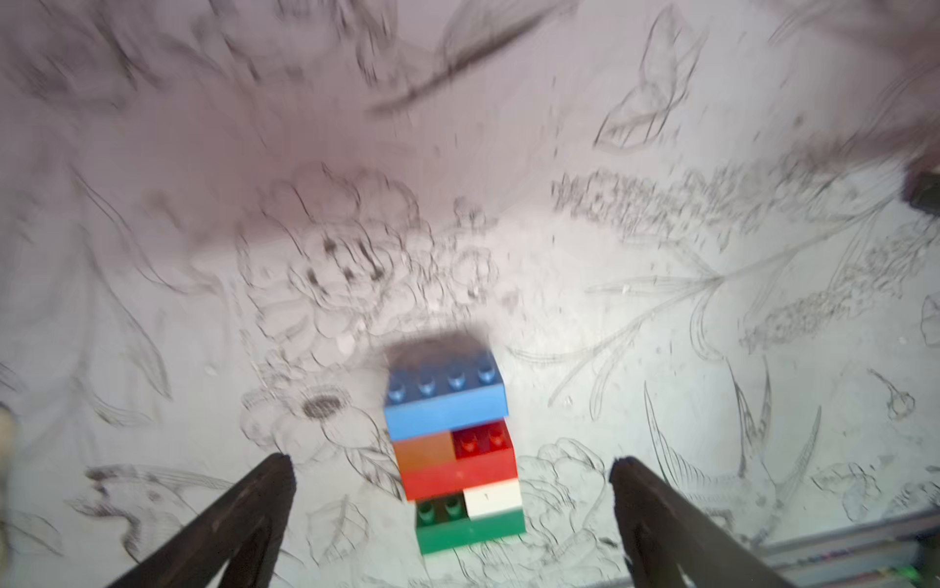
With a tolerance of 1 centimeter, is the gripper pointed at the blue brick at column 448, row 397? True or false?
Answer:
False.
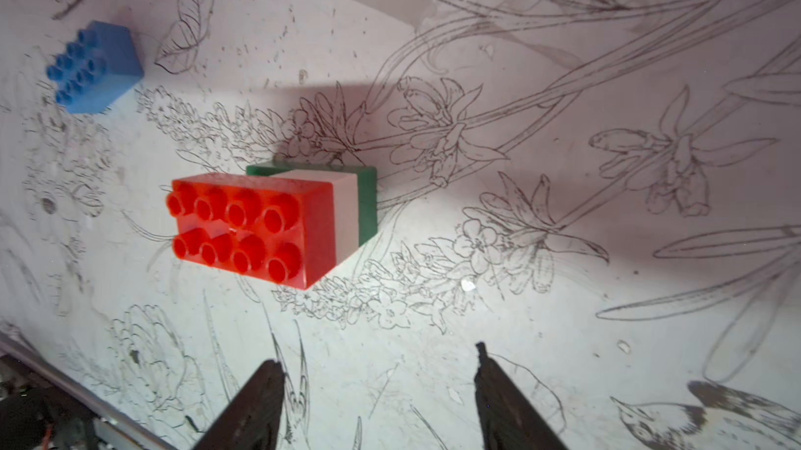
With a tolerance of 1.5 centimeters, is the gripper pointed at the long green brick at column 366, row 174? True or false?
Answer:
False.
